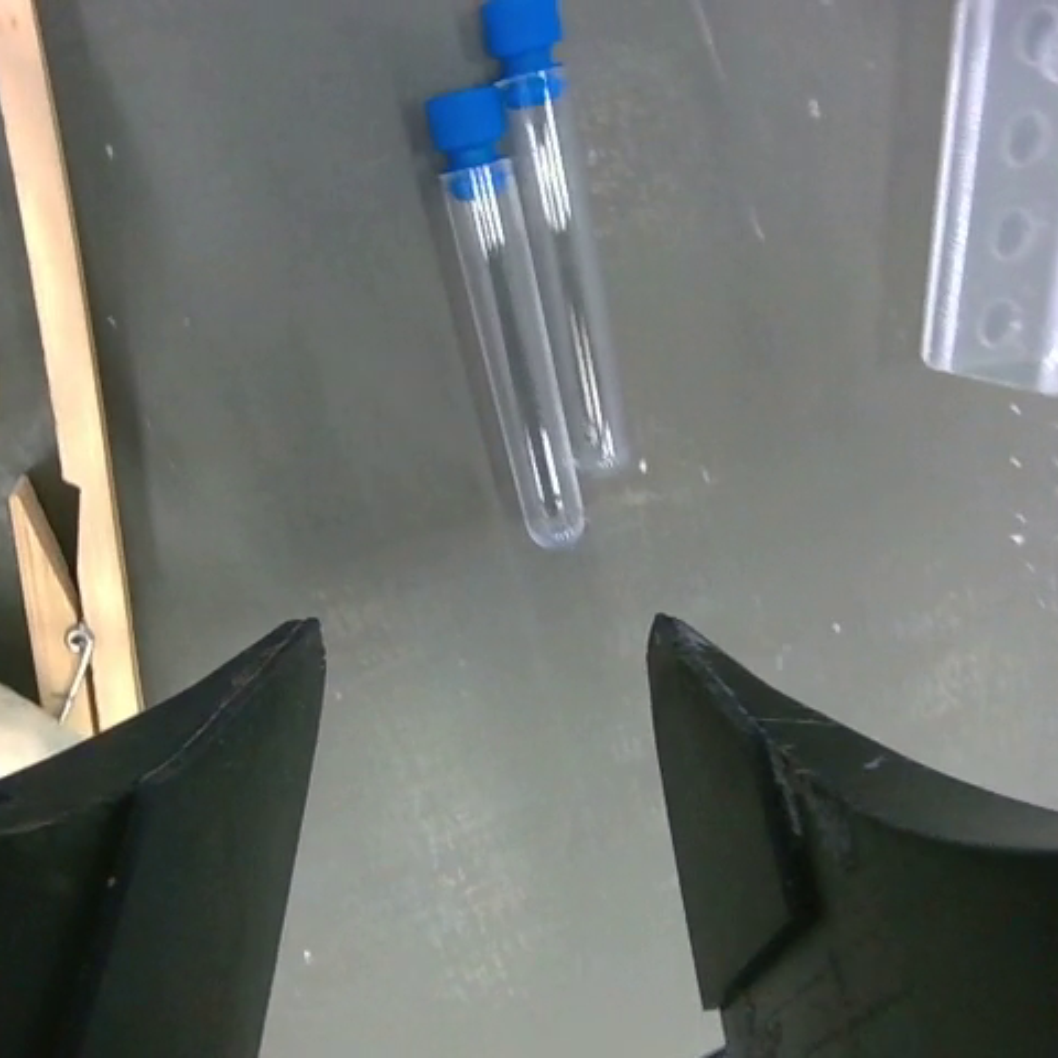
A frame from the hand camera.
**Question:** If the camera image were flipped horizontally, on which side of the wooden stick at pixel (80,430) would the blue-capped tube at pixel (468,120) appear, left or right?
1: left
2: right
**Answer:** 1

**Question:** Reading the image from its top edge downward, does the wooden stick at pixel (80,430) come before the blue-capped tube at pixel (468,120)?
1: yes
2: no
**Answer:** 2

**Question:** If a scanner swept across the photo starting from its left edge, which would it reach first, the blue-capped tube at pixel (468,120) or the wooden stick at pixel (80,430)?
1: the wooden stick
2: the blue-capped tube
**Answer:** 1

